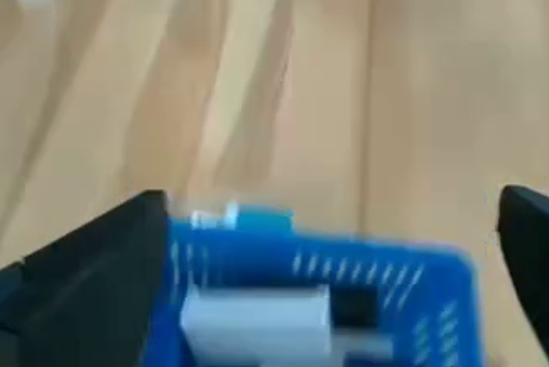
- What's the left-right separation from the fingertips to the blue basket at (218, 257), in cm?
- left 4.4 cm
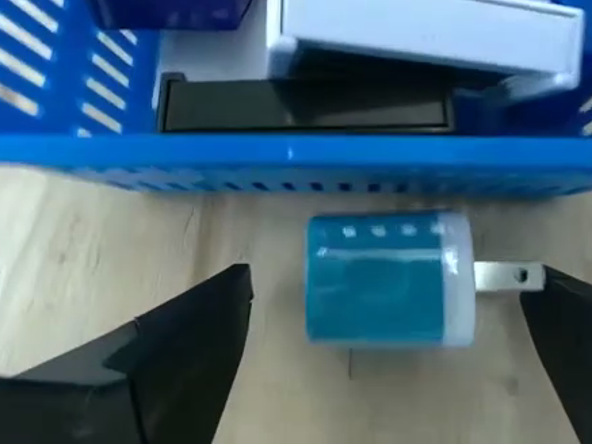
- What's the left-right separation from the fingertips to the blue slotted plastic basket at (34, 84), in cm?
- left 7.8 cm
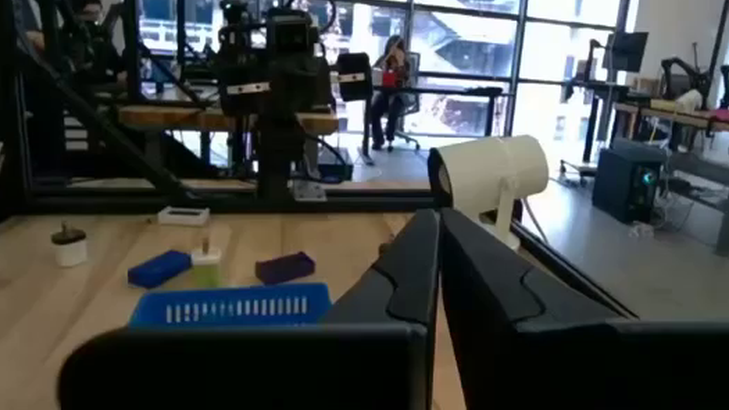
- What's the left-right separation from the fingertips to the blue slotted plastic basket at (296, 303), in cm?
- left 10.8 cm
